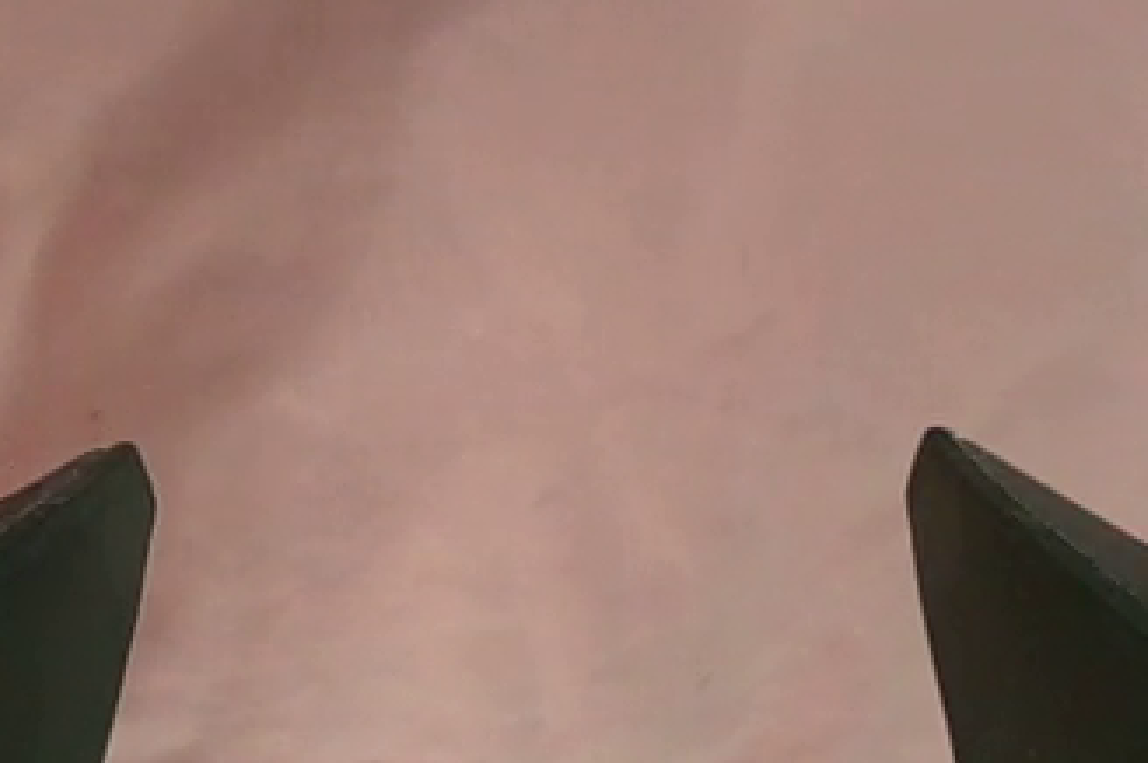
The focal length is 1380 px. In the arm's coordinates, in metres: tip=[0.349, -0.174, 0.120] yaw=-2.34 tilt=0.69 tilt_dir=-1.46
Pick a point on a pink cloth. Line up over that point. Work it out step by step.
Pink cloth: at (512, 12)
Going straight down, the gripper lands at: (243, 218)
Gap right in the picture ≈ 0.051 m
Gap up in the picture ≈ 0.032 m
Picture right, in the arm's axes = (cos(yaw), sin(yaw)) = (cos(-2.34), sin(-2.34)) = (-0.696, -0.718)
Picture up, in the arm's axes = (-sin(yaw), cos(yaw)) = (0.718, -0.696)
Move = gap right · picture right + gap up · picture up = 0.051 · (-0.696, -0.718) + 0.032 · (0.718, -0.696) = (-0.013, -0.059) m
Target = tip + move = (0.349, -0.174) + (-0.013, -0.059) = (0.336, -0.233) m
Length of the move = √((-0.013)² + (-0.059)²) = 0.060 m
Already lined up (within 0.02 m)? 0.060 ≥ 0.02, so no
